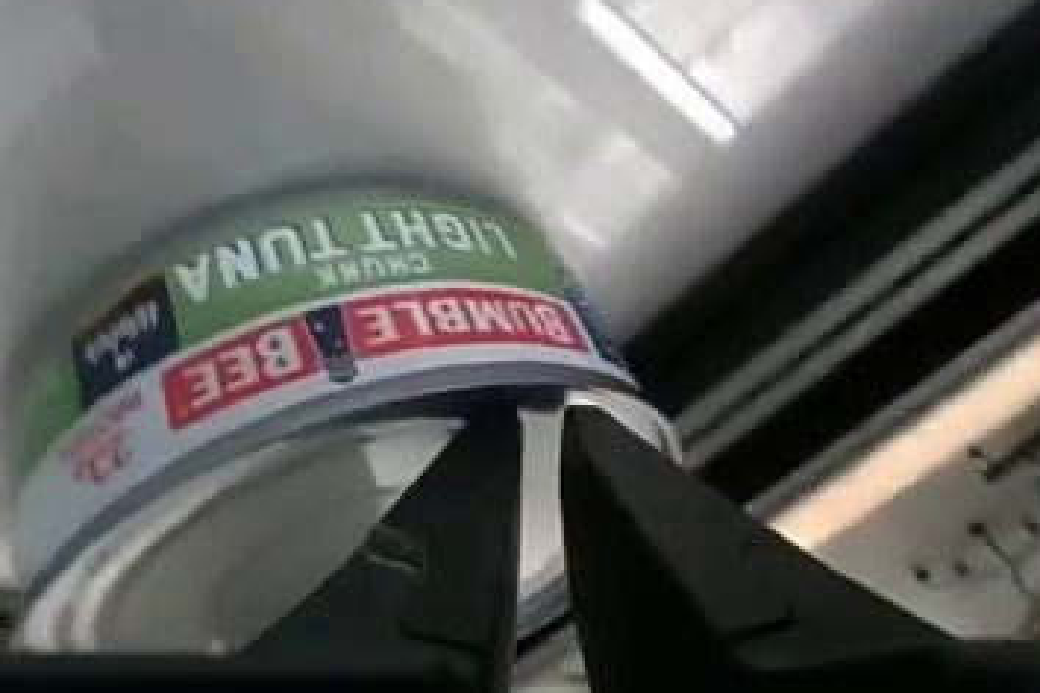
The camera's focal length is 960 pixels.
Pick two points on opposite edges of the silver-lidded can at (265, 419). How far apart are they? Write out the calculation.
Physical span ≈ 8.0 cm
Endpoints: (16, 436), (635, 394)
Span in the image = √((635 - 16)² + (436 - 394)²) = 620 px
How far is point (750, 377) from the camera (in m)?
0.167
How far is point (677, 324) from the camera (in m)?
0.174
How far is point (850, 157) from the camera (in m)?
0.157
